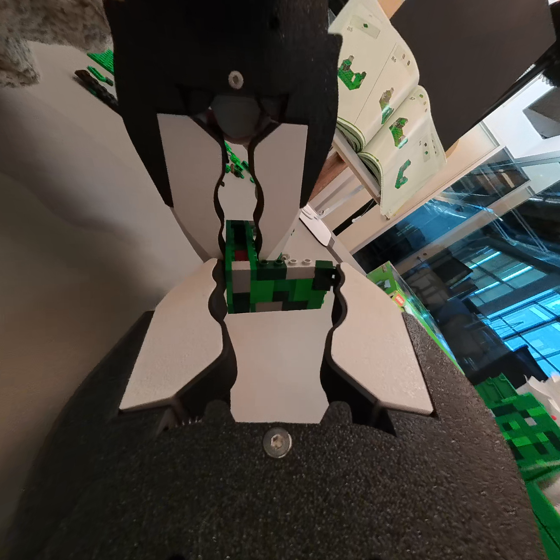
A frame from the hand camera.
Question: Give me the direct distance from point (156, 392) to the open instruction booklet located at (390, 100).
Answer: 0.578 meters

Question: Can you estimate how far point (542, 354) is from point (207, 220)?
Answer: 5.782 meters

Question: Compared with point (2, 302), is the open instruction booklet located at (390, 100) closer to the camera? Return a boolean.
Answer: false

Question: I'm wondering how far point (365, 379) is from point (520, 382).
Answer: 1.575 meters

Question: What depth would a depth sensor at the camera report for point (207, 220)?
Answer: 0.127 meters

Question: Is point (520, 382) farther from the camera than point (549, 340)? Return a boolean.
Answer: false

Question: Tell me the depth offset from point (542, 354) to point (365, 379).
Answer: -3.735 meters

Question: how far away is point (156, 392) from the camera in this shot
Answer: 0.062 meters

